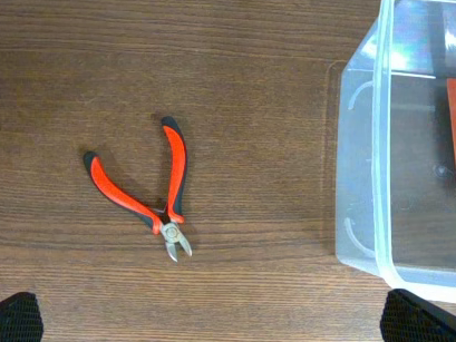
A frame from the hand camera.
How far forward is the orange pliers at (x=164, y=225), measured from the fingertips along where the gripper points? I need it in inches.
6.2 in or so.
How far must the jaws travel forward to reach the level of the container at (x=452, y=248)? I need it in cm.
16.1 cm.
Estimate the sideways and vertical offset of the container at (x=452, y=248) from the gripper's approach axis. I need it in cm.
To center the container at (x=452, y=248) on the tool axis, the gripper moves 18.7 cm right and 9.9 cm down.
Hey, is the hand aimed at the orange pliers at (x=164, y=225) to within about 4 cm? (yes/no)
No.
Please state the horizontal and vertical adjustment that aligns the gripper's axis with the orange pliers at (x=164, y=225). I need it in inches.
It's 1.5 in left and 3.0 in down in the gripper's frame.
